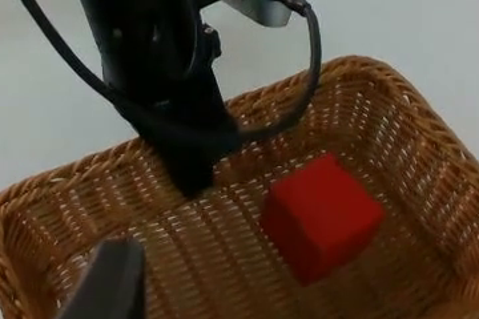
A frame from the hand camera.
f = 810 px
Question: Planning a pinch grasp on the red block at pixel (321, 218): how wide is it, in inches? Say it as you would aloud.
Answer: three inches

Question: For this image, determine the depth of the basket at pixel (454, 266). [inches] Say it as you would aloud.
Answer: twenty-one inches

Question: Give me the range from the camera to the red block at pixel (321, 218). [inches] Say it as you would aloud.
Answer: nineteen inches

